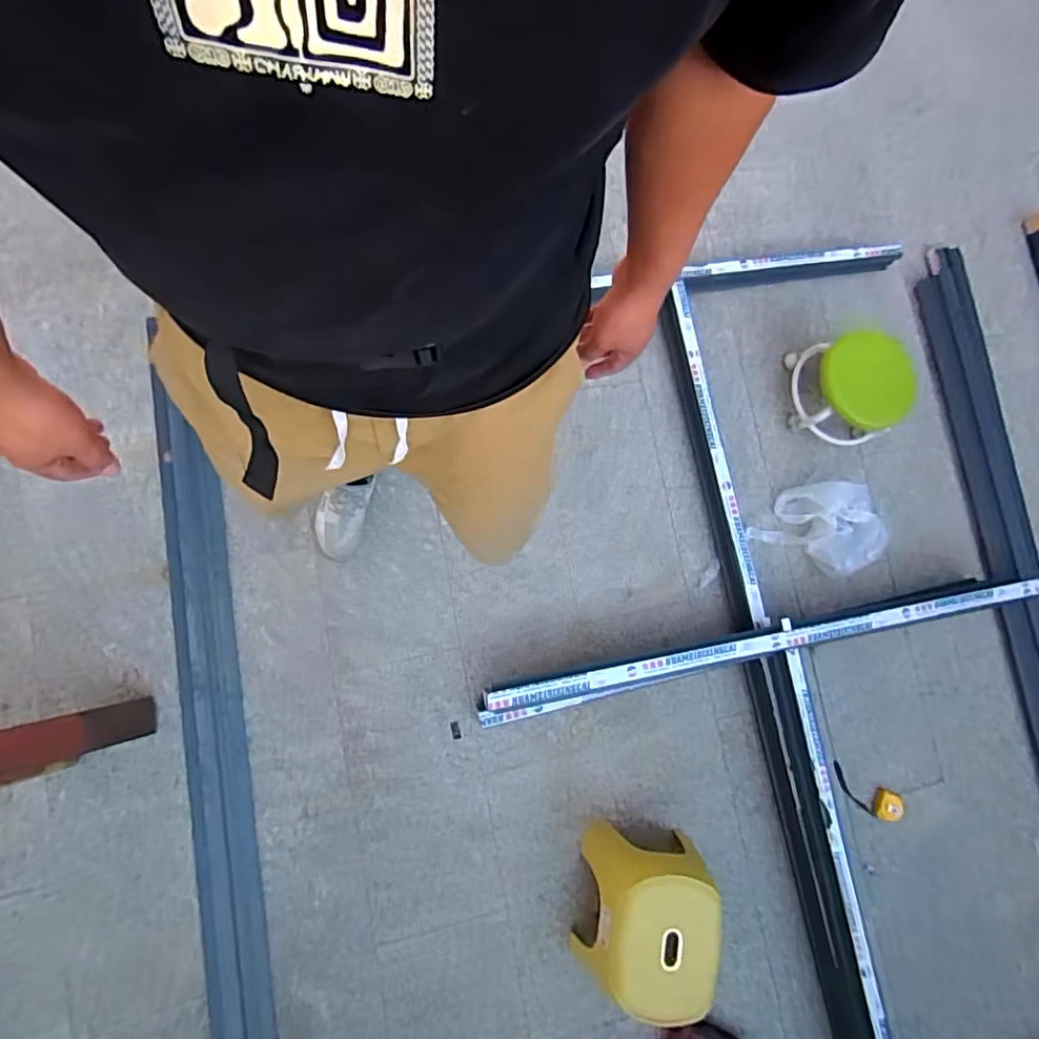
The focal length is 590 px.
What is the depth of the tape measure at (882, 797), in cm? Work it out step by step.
Edge pixels: (836, 779), (904, 814)
Physical span ≈ 18.9 cm
Apparent span = √((904 - 836)² + (814 - 779)²) = 76 px
Depth = focal length × physical span / apparent span = 590 × 18.9 / 76 = 146.7 cm
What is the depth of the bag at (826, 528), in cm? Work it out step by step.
Edge pixels: (746, 532), (888, 533)
Physical span ≈ 35.5 cm
Apparent span = √((888 - 746)² + (533 - 532)²) = 142 px
Depth = focal length × physical span / apparent span = 590 × 35.5 / 142 = 147.5 cm
